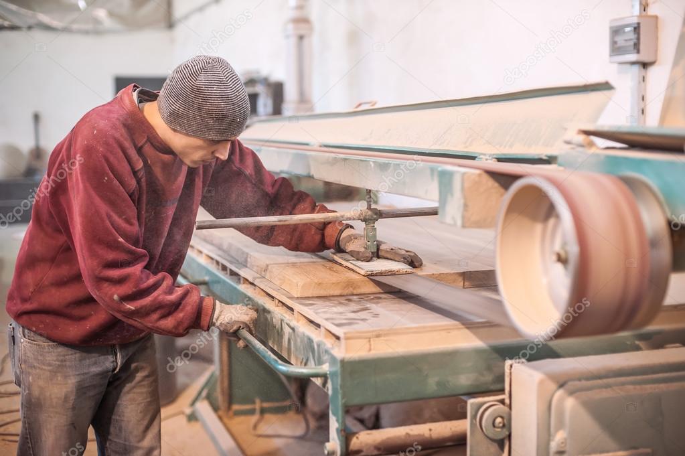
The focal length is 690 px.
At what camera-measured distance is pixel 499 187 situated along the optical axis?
1390 mm

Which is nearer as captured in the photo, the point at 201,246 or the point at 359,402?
the point at 359,402

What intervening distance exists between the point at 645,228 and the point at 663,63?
1.69 meters

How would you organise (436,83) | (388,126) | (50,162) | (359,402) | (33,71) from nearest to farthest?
(359,402)
(50,162)
(388,126)
(436,83)
(33,71)

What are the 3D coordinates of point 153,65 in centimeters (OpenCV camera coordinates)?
(-264, -227, 966)

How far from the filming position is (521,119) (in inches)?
64.9

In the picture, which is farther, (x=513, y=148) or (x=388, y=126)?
(x=388, y=126)

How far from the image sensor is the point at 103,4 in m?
9.09

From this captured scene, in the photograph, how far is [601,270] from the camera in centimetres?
115

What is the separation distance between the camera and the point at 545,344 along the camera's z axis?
5.29 ft

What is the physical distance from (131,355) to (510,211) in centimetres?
129

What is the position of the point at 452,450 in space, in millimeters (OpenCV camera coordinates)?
(492, 990, 3084)

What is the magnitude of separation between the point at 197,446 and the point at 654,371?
2208 mm

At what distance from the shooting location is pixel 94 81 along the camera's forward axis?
9.37 metres

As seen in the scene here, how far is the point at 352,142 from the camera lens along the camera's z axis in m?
2.50

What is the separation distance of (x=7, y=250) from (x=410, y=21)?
15.3 ft

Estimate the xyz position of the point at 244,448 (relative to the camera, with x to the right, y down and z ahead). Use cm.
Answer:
(-44, 99, 312)

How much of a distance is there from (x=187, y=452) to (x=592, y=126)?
2444mm

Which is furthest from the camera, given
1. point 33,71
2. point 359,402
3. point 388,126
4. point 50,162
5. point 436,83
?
point 33,71

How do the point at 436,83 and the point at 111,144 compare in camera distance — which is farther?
the point at 436,83

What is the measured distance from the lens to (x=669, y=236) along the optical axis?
121 centimetres

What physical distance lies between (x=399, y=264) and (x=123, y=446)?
0.99m

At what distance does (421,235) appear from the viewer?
273cm
